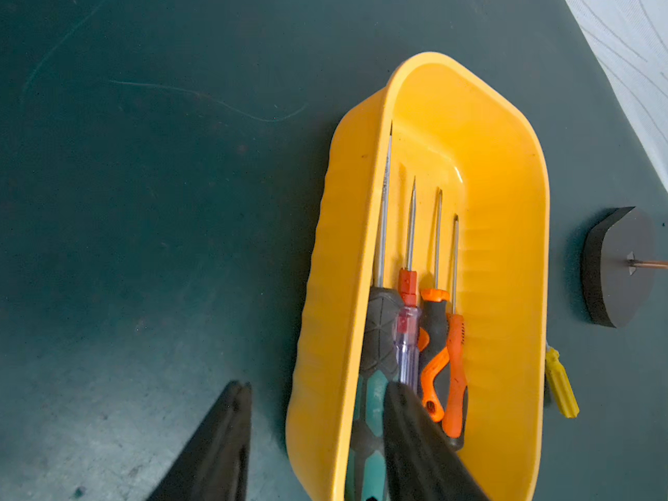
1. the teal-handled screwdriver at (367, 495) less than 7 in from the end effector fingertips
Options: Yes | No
Yes
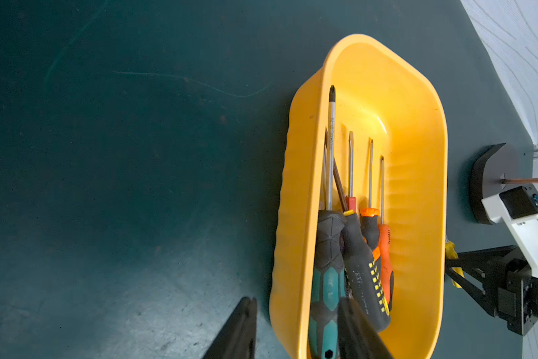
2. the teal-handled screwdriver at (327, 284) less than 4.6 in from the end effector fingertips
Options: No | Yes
Yes
